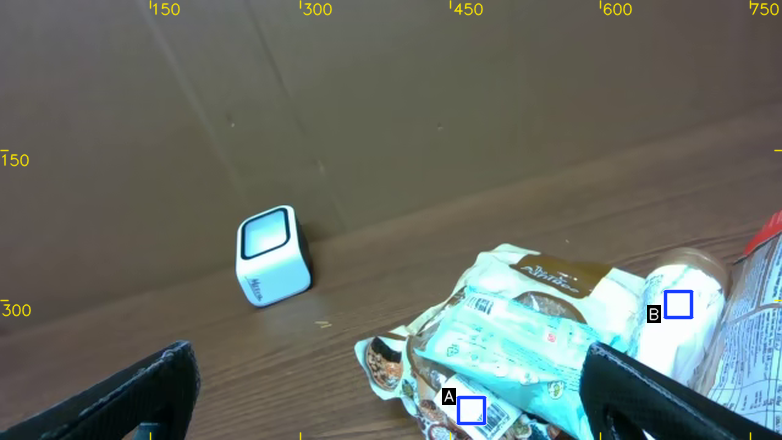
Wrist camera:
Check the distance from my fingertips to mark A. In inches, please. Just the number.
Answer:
8.0
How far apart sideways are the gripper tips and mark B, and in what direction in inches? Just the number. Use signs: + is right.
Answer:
7.1
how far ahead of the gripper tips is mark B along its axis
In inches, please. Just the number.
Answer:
5.1
